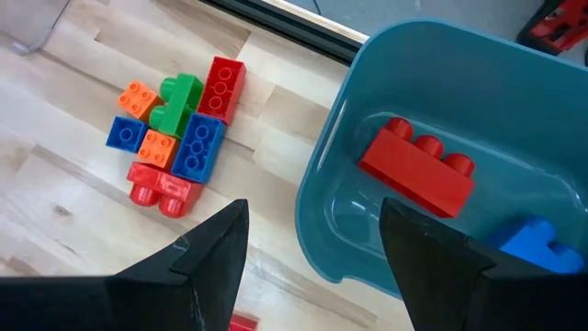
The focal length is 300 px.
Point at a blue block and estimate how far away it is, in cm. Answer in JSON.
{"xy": [193, 165], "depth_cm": 29.9}
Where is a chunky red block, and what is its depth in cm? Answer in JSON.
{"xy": [225, 81], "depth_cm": 30.5}
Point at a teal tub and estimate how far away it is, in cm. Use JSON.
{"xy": [484, 93], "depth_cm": 23.7}
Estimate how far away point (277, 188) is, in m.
0.305
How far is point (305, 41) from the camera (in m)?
0.325
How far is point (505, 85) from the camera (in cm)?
22.1
